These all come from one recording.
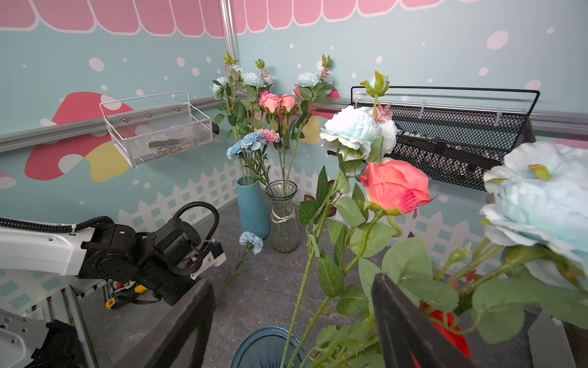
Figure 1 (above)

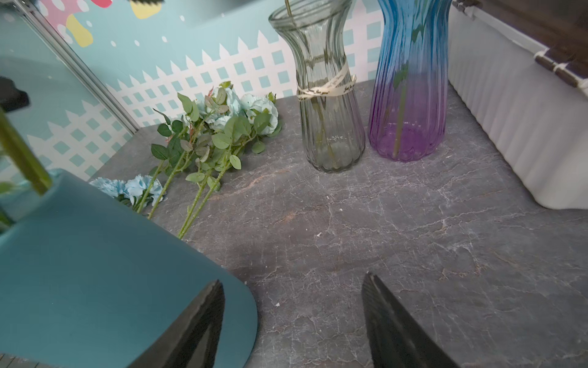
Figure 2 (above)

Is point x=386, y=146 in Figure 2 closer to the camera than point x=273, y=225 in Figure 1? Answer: Yep
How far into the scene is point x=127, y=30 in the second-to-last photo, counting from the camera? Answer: 58.5 cm
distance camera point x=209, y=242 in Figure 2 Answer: 33.6 cm
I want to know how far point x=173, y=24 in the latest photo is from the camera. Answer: 55.6 cm
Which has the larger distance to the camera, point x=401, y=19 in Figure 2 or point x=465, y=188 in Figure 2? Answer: Point x=465, y=188 in Figure 2
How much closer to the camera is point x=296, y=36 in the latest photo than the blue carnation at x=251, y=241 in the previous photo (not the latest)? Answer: 42.5 cm
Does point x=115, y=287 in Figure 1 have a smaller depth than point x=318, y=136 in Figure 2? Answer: Nope
